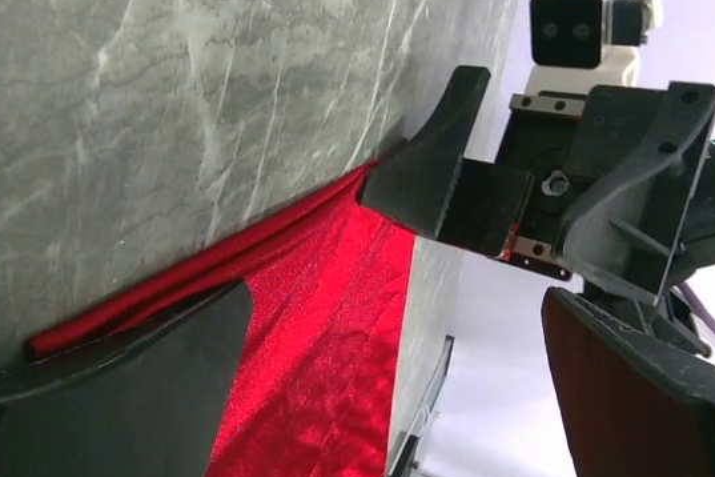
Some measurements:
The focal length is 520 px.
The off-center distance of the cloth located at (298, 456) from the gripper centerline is 4.4 cm left.
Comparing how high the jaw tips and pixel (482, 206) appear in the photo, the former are lower.
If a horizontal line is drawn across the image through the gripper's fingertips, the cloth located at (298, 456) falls below it.
